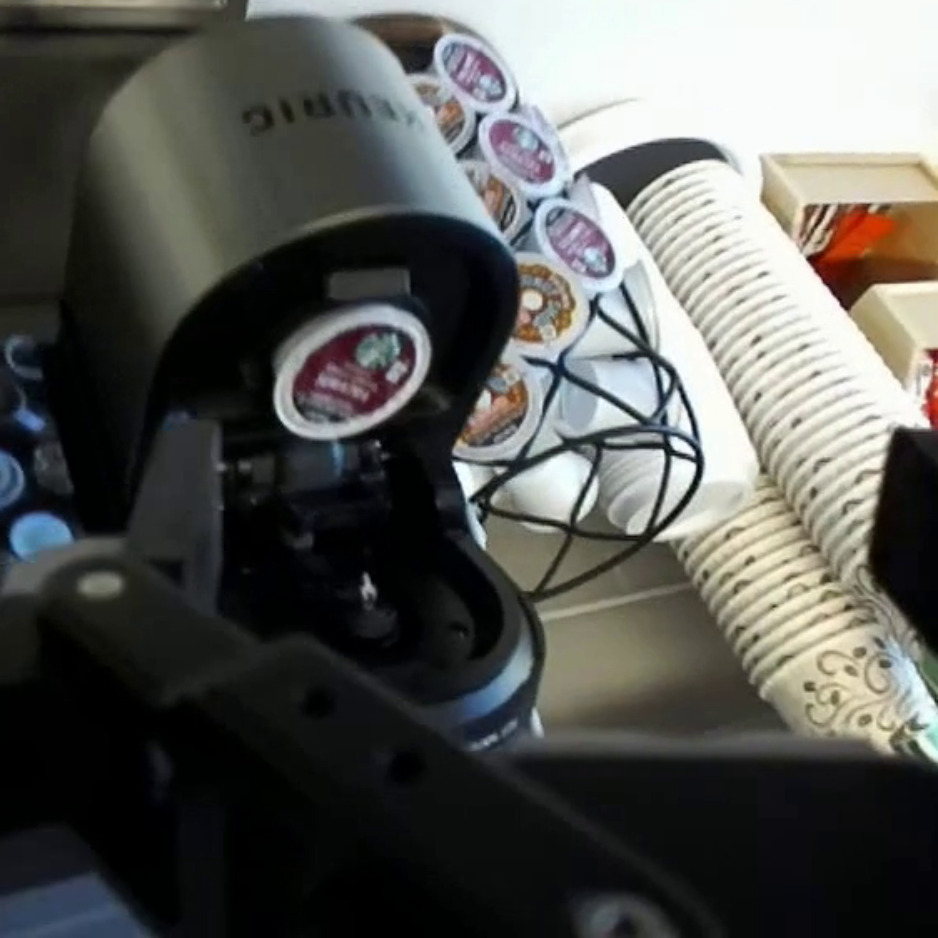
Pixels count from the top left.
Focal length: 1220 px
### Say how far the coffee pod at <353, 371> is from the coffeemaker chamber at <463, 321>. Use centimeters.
4.7

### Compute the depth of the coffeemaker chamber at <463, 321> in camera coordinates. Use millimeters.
391

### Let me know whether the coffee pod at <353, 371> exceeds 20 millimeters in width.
yes

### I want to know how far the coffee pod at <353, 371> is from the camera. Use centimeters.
36.4

